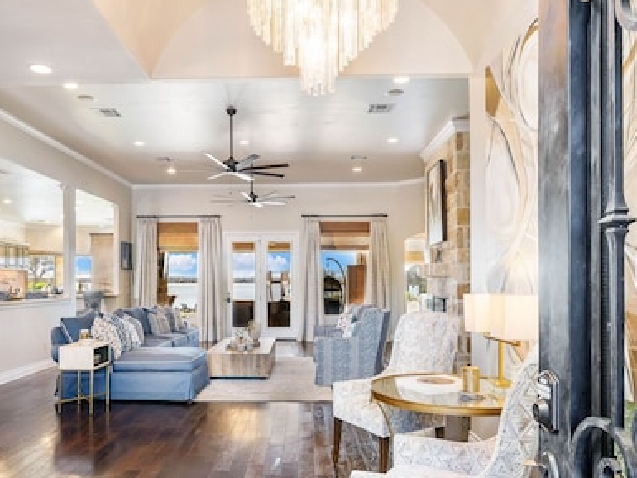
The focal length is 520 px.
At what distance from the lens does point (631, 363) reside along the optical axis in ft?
3.69

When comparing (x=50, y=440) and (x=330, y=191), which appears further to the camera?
(x=330, y=191)

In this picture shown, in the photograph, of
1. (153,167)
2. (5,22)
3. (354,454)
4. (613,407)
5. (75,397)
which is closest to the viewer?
(613,407)

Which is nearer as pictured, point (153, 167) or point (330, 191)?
point (153, 167)

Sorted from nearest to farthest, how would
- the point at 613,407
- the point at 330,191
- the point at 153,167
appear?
the point at 613,407 → the point at 153,167 → the point at 330,191

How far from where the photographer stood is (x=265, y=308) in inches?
416

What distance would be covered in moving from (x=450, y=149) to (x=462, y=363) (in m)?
2.65

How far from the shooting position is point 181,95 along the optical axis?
18.0 feet

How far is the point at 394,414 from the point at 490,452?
1036mm

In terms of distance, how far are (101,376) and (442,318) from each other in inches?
144

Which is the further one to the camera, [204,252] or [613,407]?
[204,252]

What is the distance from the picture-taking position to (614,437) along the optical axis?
2.49 feet

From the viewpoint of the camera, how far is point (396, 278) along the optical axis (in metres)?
10.6

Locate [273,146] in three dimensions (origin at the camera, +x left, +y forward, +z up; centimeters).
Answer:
(68, 774, 133)

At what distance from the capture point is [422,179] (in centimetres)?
1031

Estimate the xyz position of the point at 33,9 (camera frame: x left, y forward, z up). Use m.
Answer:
(1.66, 3.03, 1.33)

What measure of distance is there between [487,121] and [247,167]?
359 centimetres

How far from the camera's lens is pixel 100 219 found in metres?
11.7

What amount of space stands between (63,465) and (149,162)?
5858mm

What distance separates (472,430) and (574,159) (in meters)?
3.50

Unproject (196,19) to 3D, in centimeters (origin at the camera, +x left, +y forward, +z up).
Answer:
(96, 412, 169)

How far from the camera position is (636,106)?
1212mm

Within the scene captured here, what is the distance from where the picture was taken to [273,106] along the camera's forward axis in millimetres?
5914
